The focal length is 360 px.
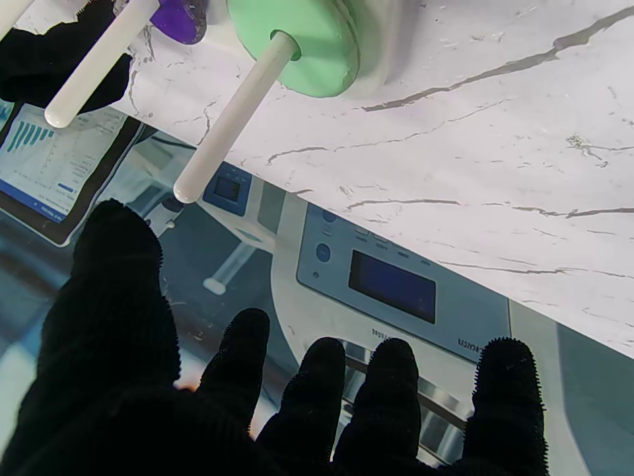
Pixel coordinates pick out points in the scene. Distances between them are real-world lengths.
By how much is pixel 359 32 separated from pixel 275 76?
0.04 meters

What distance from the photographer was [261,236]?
58.0 cm

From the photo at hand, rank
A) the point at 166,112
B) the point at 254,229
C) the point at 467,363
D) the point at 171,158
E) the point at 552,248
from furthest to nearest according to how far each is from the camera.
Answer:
the point at 171,158
the point at 254,229
the point at 467,363
the point at 166,112
the point at 552,248

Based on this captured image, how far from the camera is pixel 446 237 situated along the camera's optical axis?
0.28 meters

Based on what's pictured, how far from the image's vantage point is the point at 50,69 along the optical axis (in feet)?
0.69

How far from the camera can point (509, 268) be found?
27.0cm

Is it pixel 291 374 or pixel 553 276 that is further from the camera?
pixel 291 374

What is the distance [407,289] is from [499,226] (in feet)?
1.03

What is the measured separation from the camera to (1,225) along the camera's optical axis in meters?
0.63

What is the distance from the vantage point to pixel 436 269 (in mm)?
542

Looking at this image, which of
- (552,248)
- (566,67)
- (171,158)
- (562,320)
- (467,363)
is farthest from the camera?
(171,158)

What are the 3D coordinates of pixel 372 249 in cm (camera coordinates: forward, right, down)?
(56.3, 8.3, 1.8)

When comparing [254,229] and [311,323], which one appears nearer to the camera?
[311,323]

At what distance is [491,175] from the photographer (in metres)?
0.19

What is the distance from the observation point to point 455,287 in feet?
1.73

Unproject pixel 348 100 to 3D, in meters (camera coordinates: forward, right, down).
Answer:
(0.200, 0.016, -0.074)

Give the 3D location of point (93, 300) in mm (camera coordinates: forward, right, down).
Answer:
(63, -41, 11)

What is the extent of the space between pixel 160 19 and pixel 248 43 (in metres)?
0.05

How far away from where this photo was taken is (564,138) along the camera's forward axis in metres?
0.15

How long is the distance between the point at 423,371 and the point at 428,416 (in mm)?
55

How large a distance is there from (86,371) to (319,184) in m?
0.28

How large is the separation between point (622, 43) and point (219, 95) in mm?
241
